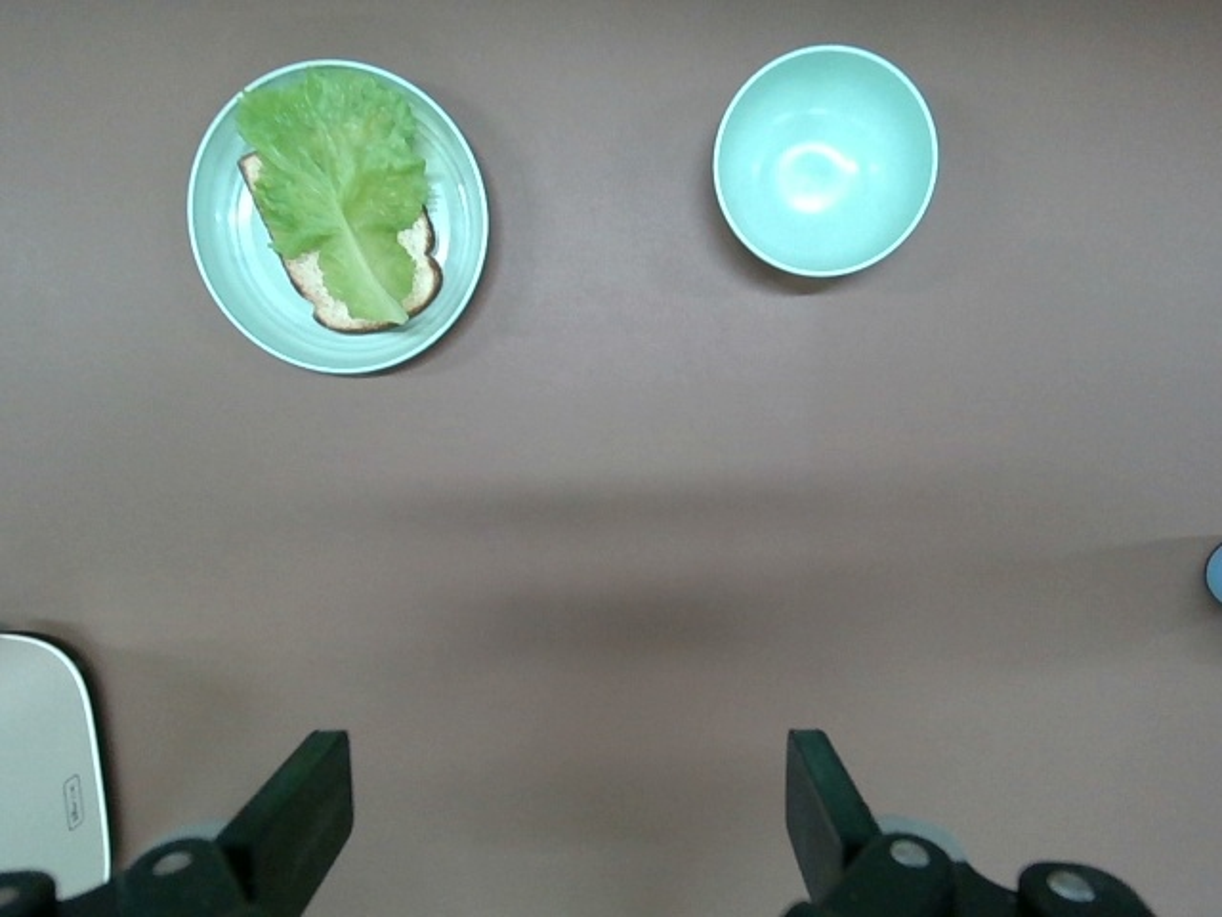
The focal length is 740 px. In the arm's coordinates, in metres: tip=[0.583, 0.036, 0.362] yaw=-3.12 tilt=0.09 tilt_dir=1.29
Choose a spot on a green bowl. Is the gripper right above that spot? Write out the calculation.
Green bowl: at (825, 151)
Spot straight below the gripper: (616, 464)
Offset right in the image ≈ 0.140 m
Offset up in the image ≈ 0.207 m
Image right, in the arm's axes = (cos(yaw), sin(yaw)) = (cos(-3.12), sin(-3.12)) = (-1.000, -0.022)
Image up, in the arm's axes = (-sin(yaw), cos(yaw)) = (0.022, -1.000)
Move = offset right × image right + offset up × image up = 0.140 × (-1.000, -0.022) + 0.207 × (0.022, -1.000) = (-0.135, -0.210) m
New position = tip + move = (0.583, 0.036) + (-0.135, -0.210) = (0.448, -0.174) m
Distance to move = √((-0.135)² + (-0.210)²) = 0.250 m
Lined up (within 0.02 m)? 0.250 ≥ 0.02, so no
